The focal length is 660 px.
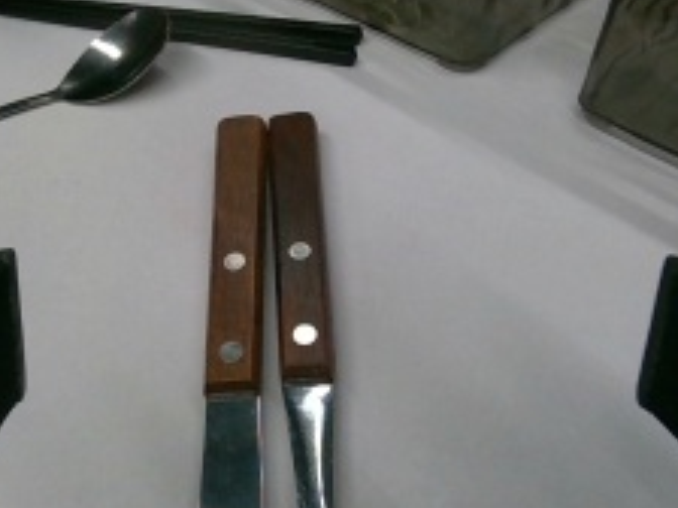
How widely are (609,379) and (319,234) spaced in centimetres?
7.9

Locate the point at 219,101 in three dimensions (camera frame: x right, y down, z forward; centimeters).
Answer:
(-4.4, -5.6, 23.7)

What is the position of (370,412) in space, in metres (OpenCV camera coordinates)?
(0.007, 0.037, 0.158)

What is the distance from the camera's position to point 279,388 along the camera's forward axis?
0.529 ft

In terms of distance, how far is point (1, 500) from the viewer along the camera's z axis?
14.4 cm

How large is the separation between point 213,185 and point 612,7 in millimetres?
129

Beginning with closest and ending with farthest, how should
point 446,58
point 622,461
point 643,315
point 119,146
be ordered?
point 622,461
point 643,315
point 119,146
point 446,58

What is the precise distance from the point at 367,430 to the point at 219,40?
0.172 metres

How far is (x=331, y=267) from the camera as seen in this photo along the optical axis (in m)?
0.187

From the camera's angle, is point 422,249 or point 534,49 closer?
point 422,249

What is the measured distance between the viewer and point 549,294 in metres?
0.179

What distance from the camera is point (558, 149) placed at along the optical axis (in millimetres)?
215

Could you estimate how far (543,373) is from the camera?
0.164 meters

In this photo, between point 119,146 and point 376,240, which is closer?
point 376,240

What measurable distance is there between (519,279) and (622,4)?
85mm

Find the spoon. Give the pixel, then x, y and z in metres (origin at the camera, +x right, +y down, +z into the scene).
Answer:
(116, 55), at (-0.082, -0.073, 0.232)

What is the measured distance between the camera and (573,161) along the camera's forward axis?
0.695 feet

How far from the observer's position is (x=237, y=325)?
0.532 ft
